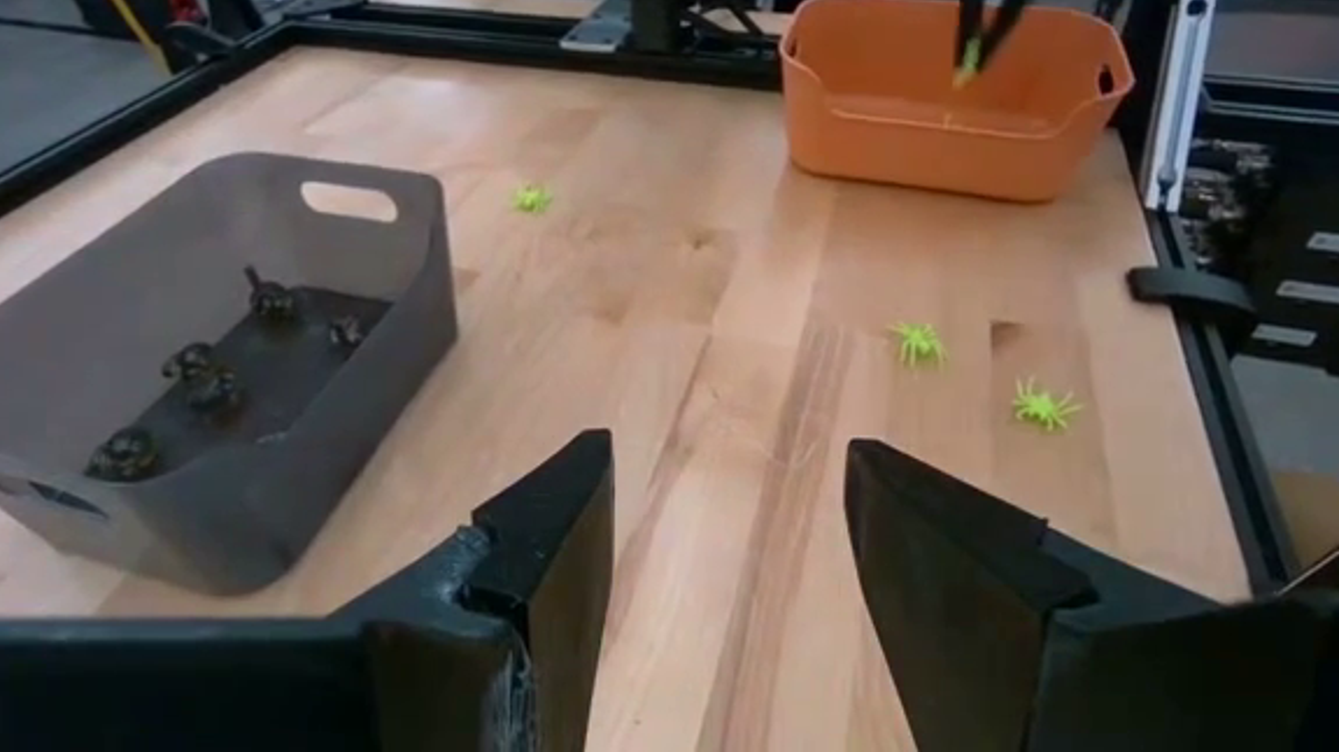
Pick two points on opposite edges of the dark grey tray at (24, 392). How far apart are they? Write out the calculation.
Real size ~ 20.3 cm
Opposite edges: (49, 537), (317, 162)
Apparent size = sqrt((317 - 49)**2 + (537 - 162)**2) = 461 px
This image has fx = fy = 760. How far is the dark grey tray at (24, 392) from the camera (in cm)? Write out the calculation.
Distance from the camera = focal length * real size / apparent size = 760 * 20.3 / 461 = 33.5 cm
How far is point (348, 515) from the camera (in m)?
0.315
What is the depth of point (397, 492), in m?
0.326
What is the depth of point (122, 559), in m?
0.290
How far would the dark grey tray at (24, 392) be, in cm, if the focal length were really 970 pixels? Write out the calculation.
Distance from the camera = focal length * real size / apparent size = 970 * 20.3 / 461 = 42.7 cm
